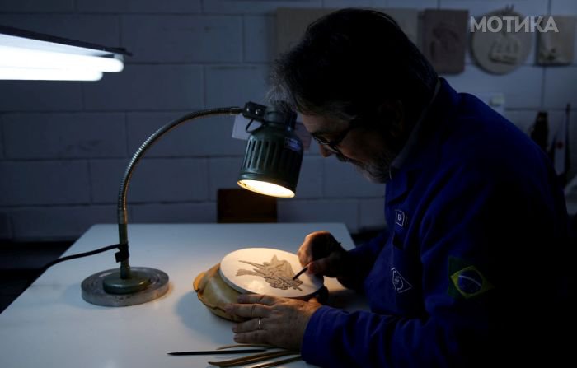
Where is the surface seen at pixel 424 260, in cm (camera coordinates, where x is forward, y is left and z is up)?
(87, -24, -14)

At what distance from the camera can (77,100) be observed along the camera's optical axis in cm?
229

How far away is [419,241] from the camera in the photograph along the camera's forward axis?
930 millimetres

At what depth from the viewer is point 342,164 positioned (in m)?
2.46

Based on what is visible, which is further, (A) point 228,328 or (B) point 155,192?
(B) point 155,192

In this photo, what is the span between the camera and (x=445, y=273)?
0.83m

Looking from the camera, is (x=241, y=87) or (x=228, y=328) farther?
(x=241, y=87)

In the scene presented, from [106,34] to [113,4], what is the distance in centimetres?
14

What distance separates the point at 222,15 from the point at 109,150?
32.4 inches

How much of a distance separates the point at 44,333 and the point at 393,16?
192cm

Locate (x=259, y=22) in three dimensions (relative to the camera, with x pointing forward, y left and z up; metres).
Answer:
(2.28, 0.13, 0.74)

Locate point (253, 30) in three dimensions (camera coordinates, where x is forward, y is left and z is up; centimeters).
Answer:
(229, 16, 71)

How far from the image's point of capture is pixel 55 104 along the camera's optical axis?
2283 millimetres

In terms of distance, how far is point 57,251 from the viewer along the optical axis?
2465 mm

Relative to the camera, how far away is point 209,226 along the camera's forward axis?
1846mm

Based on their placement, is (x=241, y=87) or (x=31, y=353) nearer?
(x=31, y=353)

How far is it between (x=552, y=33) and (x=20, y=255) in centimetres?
278

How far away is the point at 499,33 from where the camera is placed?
233cm

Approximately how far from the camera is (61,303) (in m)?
1.20

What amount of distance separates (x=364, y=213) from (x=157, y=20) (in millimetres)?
1345

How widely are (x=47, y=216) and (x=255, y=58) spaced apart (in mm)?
1256
